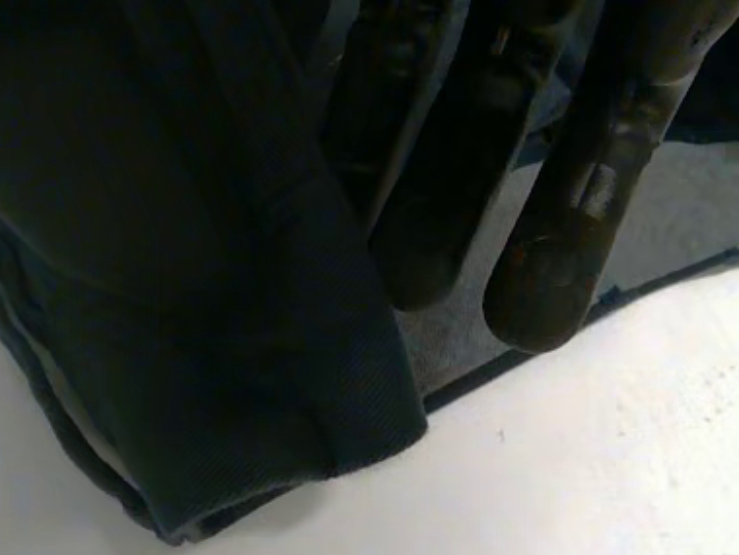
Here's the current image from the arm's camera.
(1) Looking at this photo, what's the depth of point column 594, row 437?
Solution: 7.0 in.
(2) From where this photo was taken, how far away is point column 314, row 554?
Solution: 5.1 in.
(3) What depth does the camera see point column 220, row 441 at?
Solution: 4.1 in.
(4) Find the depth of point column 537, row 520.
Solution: 6.2 in.
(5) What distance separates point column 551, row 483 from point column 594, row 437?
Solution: 0.8 in.
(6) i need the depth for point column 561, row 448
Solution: 6.7 in.
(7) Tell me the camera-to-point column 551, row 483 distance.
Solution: 6.5 in.
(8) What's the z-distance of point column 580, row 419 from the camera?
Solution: 7.0 in.
